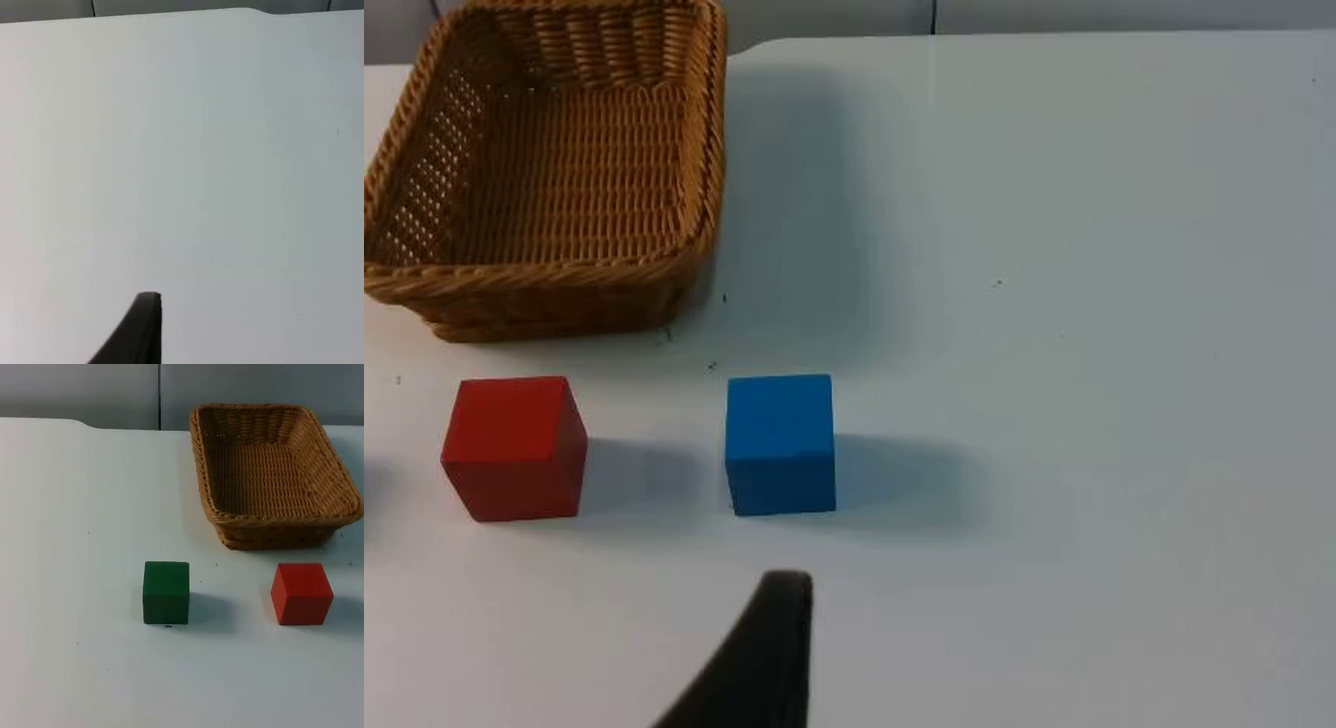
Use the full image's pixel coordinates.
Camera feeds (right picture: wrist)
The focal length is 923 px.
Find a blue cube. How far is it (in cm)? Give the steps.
Pixel: (781, 442)
Endpoints: (776, 377), (783, 514)
Apparent span = sqrt((783 - 776)^2 + (514 - 377)^2) = 137 px
Actual span: about 6.7 cm
Depth = focal length * actual span / apparent span = 923 * 6.7 / 137 = 45.1 cm
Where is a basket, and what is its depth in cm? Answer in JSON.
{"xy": [532, 282], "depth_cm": 46.6}
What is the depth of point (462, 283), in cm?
46.4
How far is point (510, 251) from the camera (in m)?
0.572
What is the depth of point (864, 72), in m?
0.710
